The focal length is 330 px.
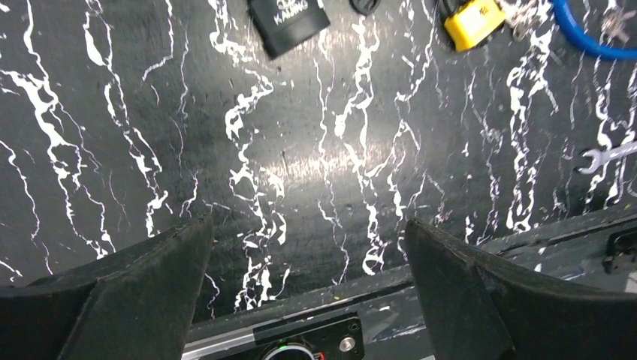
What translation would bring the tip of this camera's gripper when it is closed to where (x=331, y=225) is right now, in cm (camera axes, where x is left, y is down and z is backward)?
(-2.3, 2.9, -21.2)

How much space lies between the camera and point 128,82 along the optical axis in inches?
10.88

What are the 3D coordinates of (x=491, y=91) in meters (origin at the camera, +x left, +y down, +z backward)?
(-0.205, -0.105, -0.369)

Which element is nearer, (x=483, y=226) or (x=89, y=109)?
(x=89, y=109)

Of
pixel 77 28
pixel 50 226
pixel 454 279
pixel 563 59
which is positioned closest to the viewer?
pixel 454 279

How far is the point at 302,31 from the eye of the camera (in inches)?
10.84

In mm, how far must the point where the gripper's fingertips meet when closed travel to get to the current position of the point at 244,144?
186

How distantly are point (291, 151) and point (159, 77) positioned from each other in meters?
0.136

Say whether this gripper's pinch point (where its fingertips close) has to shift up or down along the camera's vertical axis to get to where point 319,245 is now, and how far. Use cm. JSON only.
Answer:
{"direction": "down", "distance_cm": 5.2}

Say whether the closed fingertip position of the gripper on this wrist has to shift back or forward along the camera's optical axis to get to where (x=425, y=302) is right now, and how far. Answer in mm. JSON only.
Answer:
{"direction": "back", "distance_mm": 26}

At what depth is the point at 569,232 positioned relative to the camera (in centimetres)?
46.4

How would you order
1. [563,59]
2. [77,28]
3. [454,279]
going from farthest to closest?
[563,59] > [77,28] > [454,279]

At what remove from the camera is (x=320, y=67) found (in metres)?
0.313

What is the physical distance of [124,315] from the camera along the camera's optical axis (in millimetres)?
81

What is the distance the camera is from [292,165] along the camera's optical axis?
1.090 feet

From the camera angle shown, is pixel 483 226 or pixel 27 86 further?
pixel 483 226

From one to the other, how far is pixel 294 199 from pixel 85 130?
20.0cm

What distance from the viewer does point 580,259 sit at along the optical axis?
1.584ft

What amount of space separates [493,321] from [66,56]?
0.334 meters

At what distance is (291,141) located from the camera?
32.6 cm

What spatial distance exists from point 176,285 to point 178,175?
21.5cm

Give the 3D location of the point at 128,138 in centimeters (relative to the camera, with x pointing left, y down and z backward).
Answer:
(16.4, -4.0, -28.8)

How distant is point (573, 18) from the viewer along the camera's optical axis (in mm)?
368

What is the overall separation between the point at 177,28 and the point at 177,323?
253mm

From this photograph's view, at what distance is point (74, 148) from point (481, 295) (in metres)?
0.324

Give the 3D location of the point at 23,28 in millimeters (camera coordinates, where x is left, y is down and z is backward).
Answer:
(224, -120, -249)

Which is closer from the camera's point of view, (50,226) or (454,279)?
(454,279)
